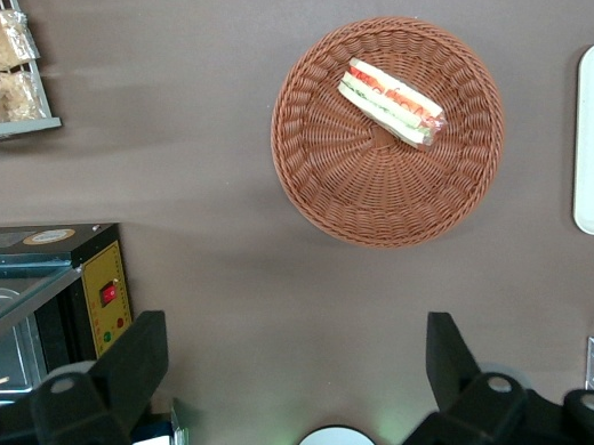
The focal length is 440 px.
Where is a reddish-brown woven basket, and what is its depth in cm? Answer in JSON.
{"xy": [374, 191], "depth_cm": 61.7}
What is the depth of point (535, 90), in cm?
59.4
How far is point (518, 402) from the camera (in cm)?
9.8
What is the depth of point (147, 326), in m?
0.134
